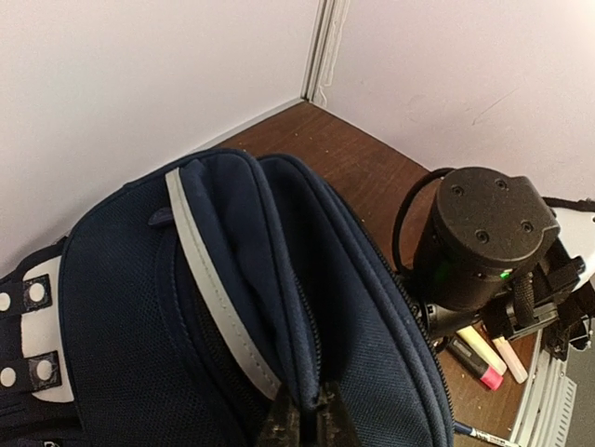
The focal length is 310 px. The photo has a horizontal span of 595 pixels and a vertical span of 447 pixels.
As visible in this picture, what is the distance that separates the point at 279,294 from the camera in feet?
0.308

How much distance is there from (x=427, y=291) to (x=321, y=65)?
28.64 inches

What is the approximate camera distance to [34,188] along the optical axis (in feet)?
1.089

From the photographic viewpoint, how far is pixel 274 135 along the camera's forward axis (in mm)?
636

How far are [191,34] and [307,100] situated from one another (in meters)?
0.435

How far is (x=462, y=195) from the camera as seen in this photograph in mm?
133

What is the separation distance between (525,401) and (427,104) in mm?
622

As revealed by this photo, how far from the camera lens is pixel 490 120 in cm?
55.6

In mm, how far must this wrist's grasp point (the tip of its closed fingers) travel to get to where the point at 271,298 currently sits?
35

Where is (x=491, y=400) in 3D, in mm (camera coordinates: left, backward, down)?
(-270, -354, 243)

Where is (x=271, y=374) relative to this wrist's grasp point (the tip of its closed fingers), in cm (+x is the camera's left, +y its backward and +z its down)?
(1.2, -0.4, -0.5)

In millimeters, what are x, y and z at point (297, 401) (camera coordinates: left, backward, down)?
(2, -77, 46)

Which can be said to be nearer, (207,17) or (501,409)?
(501,409)

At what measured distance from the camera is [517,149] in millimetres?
548

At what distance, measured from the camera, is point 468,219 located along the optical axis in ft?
0.403

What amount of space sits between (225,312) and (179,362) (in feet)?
0.127

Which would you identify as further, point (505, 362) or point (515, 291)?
point (505, 362)

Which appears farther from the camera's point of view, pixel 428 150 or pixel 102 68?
pixel 428 150

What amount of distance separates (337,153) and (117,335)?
57.0 cm

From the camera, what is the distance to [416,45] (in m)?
0.560

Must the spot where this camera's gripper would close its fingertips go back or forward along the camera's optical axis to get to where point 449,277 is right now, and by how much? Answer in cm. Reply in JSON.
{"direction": "forward", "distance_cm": 4.1}

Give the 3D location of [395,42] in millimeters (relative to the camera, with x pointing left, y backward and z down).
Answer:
(-199, -585, -421)

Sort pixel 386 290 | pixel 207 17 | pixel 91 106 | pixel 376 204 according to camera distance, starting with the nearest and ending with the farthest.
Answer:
pixel 386 290
pixel 91 106
pixel 207 17
pixel 376 204

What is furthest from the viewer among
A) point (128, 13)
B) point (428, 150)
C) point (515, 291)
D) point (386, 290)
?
point (428, 150)

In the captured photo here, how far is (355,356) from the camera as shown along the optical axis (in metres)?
0.087

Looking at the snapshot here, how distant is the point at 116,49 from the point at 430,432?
50.2 cm

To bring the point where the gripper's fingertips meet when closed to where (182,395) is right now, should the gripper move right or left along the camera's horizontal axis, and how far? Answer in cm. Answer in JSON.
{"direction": "left", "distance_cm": 5.2}
